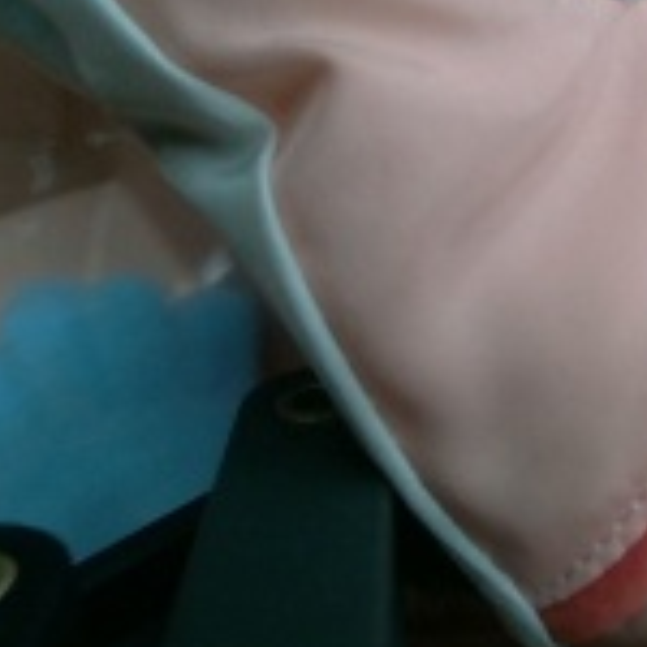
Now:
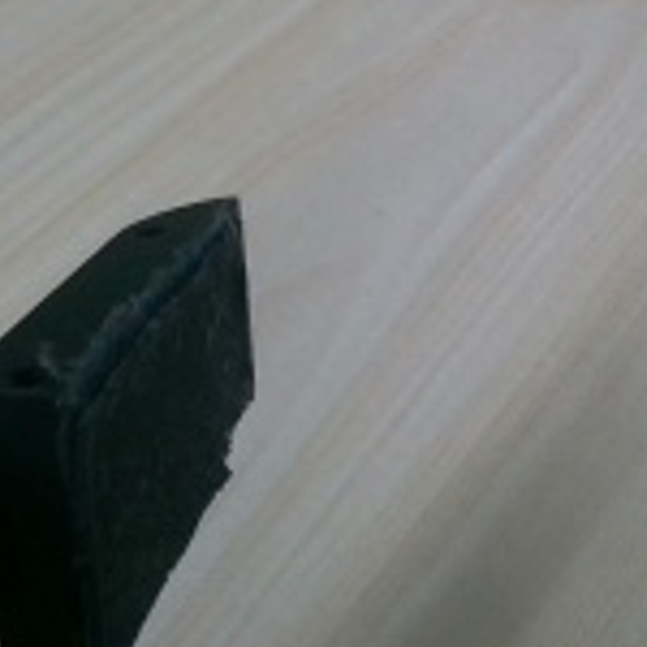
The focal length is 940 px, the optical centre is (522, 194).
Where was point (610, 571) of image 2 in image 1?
out of view
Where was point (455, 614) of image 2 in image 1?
out of view
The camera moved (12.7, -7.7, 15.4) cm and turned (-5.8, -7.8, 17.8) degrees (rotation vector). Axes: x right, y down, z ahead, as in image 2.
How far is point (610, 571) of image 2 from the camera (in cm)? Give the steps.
In image 1: out of view, so can't triangulate
Depth by eye ≈ 16.4 cm
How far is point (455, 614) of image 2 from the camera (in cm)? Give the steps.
In image 1: out of view, so can't triangulate
Depth by eye ≈ 15.8 cm
